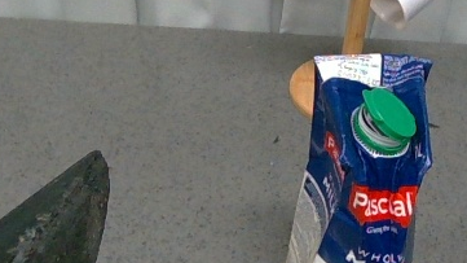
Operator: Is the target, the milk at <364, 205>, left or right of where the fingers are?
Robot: right
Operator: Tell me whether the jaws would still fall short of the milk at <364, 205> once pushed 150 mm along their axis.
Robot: no
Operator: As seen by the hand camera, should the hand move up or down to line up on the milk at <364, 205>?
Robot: down
